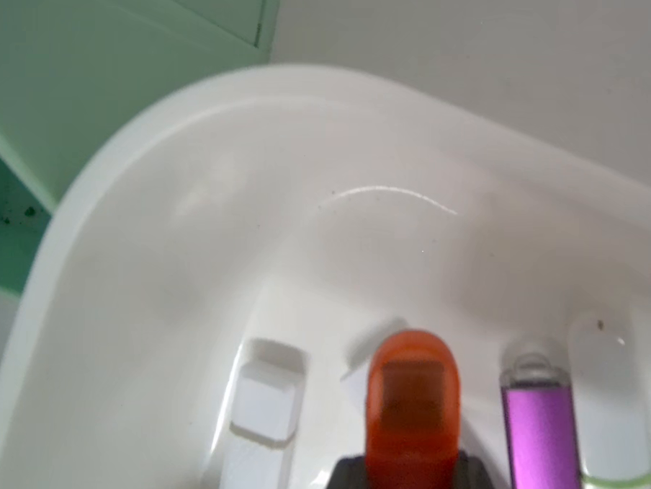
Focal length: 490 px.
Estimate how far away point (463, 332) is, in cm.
13.1
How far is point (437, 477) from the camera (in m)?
0.083
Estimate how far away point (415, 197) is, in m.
0.132
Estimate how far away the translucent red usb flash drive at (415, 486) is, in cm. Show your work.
Physical span ≈ 1.4 cm
Endpoints: (369, 485), (450, 487)
Span in the image = √((450 − 369)² + (487 − 485)²) = 81 px
Depth = focal length × physical span ÷ span in the image = 490 × 1.4 ÷ 81 = 8.5 cm
